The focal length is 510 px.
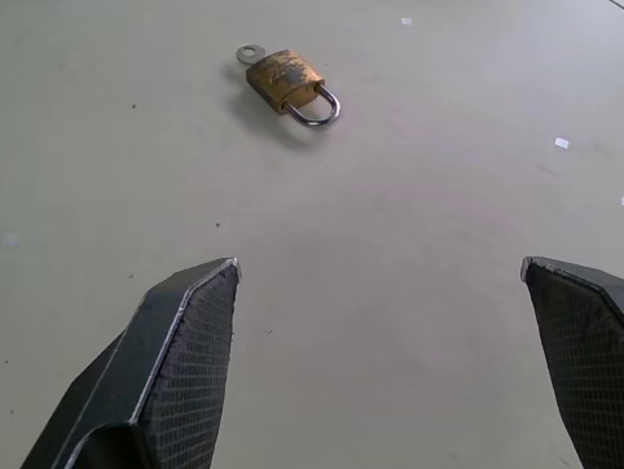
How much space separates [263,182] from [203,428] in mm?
123

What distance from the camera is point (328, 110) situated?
209mm

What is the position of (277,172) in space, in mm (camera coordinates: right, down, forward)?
(-13, -23, 193)

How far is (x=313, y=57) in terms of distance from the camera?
0.22 m

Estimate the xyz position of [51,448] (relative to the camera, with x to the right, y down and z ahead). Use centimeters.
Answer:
(-2.9, 2.4, 5.7)

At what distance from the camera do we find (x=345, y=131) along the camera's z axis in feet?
0.67

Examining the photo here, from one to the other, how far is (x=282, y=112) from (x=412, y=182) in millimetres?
59

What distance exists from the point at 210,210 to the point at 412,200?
0.07m

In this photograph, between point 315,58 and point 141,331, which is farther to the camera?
point 315,58

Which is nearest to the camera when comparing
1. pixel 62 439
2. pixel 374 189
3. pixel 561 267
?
pixel 62 439

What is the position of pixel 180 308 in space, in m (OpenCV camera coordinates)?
(-0.019, 0.011, 0.074)

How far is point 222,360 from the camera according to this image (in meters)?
0.09

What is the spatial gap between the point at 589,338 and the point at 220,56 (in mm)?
190

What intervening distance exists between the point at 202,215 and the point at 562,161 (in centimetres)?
13.9

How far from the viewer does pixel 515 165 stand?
0.641ft

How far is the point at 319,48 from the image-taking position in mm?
227

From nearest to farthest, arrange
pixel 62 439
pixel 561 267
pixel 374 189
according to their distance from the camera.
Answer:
pixel 62 439
pixel 561 267
pixel 374 189

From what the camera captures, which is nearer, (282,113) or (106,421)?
(106,421)

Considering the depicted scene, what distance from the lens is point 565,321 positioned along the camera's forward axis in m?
0.08

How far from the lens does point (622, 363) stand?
65 millimetres

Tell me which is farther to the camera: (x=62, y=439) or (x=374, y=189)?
(x=374, y=189)

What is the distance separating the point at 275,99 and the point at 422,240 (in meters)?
0.08

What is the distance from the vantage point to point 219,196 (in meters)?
0.19
